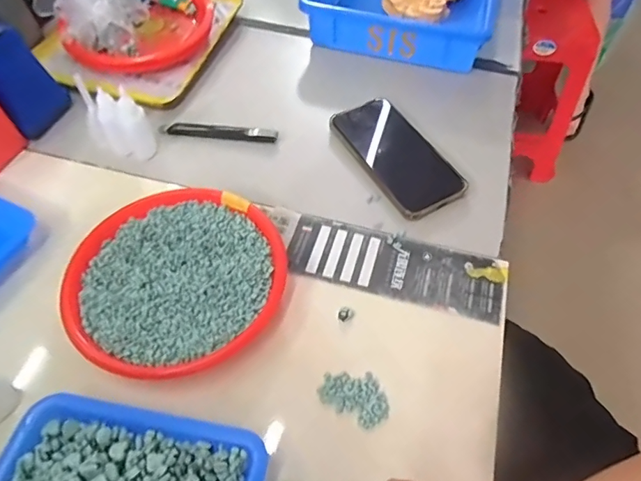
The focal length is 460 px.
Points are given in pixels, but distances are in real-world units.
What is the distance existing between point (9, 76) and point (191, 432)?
1.363 feet

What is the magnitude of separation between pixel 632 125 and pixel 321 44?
1.652m

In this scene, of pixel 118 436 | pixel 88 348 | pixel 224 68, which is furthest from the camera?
pixel 224 68

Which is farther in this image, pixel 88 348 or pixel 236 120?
pixel 236 120

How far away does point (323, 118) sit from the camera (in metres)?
0.541

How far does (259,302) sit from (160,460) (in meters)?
0.134

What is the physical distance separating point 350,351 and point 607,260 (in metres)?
1.777

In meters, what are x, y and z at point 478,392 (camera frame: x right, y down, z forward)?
(0.126, 0.122, 0.360)

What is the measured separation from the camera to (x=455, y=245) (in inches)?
17.32

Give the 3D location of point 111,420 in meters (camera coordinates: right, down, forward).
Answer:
(-0.147, 0.128, 0.335)

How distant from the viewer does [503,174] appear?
19.21 inches

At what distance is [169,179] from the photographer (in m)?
0.496

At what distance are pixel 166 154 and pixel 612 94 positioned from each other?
1855mm

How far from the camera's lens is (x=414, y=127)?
20.37 inches

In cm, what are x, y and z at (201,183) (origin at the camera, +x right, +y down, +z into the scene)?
(-12.6, -6.0, 49.4)

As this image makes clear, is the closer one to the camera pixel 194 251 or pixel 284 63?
pixel 194 251

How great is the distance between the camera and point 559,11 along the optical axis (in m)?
1.398

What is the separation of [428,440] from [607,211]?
1781 millimetres

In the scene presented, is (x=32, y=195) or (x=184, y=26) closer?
(x=32, y=195)

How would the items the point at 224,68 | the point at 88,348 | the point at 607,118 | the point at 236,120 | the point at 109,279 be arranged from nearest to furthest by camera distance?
the point at 88,348, the point at 109,279, the point at 236,120, the point at 224,68, the point at 607,118

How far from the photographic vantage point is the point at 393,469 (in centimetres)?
32.7

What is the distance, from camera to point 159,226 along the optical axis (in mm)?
433

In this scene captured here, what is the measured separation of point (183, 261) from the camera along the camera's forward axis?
41.8 cm
